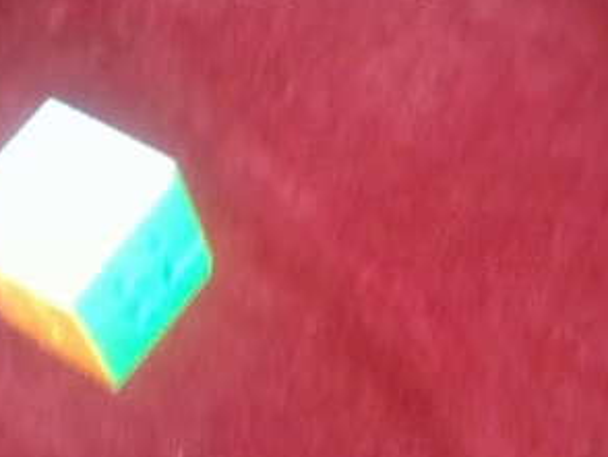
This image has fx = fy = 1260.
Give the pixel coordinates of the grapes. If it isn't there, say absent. absent
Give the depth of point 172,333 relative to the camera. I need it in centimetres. 43.1 centimeters
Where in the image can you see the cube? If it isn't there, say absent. 77,242
